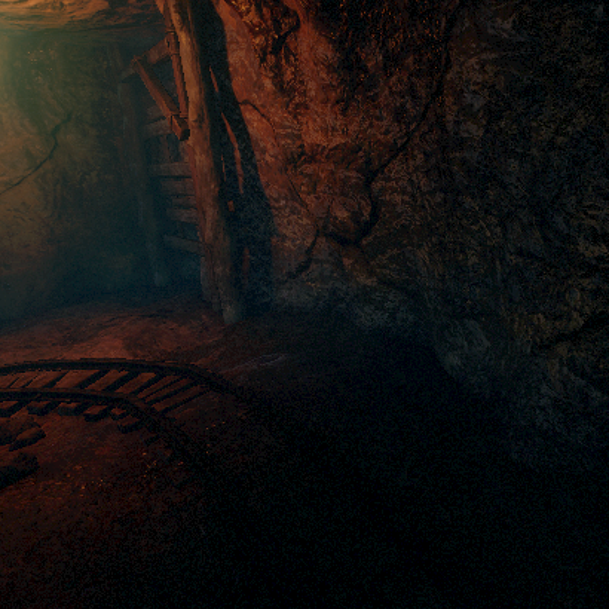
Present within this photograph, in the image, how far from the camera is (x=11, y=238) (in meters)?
8.90

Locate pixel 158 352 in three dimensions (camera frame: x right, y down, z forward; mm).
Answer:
(-1867, 612, 6576)

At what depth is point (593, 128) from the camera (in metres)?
2.81

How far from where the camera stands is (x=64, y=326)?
780 cm

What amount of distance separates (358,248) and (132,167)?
5.89 metres

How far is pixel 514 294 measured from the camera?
146 inches

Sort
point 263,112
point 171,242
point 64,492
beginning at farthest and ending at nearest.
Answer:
point 171,242, point 263,112, point 64,492

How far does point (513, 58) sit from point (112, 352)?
559cm

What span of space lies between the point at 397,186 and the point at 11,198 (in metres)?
7.11

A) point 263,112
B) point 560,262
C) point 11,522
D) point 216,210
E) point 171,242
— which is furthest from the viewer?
point 171,242

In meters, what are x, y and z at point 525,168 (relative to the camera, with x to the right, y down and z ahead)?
(1.68, -1.03, 3.37)

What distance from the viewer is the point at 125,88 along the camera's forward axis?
9118mm

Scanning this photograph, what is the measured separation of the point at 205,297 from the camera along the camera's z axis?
27.5 feet

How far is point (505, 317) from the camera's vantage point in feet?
12.6

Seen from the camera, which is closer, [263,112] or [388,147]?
[388,147]

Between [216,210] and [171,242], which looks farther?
[171,242]

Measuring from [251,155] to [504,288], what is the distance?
4.56 meters

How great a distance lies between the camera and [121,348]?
651 centimetres

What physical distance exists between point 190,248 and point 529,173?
6.50 m

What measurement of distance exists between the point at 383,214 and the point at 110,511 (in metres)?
3.64

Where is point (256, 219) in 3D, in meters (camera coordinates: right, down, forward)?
(-0.72, -1.36, 7.56)

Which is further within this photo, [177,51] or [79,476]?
[177,51]

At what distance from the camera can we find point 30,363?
6.26 meters
